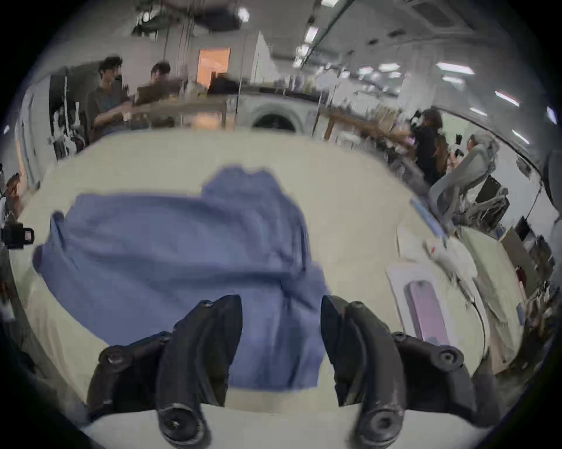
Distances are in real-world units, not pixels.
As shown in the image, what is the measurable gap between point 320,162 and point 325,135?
0.793 m

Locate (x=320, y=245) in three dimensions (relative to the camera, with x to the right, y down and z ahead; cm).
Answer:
(6.9, 3.6, 28.3)

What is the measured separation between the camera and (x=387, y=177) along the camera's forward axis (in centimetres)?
67.7

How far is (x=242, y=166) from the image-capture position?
1.462 ft

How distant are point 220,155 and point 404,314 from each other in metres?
0.618

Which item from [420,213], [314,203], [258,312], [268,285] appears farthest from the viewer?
[420,213]

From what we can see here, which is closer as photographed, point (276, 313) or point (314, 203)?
point (276, 313)

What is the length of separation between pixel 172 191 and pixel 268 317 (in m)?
0.322

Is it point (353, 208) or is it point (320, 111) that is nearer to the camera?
point (353, 208)

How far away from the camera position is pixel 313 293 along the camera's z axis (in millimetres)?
223

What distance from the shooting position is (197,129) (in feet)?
2.513

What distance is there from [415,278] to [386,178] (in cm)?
56.6

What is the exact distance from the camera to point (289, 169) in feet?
1.590

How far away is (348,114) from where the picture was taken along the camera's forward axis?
3.343ft

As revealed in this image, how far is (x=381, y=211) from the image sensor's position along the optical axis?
1.360 feet

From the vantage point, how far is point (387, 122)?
3.273 feet

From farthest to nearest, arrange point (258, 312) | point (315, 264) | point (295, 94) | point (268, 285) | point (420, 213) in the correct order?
point (295, 94) → point (420, 213) → point (315, 264) → point (268, 285) → point (258, 312)

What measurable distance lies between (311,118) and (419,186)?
956mm

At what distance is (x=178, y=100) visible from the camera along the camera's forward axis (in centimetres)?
76.9

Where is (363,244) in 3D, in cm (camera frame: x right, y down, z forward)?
(16.5, 4.0, 30.2)

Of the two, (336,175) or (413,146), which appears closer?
(336,175)

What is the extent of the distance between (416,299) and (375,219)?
22.1 centimetres

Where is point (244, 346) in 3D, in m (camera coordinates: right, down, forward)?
(-0.041, 0.137, 0.152)
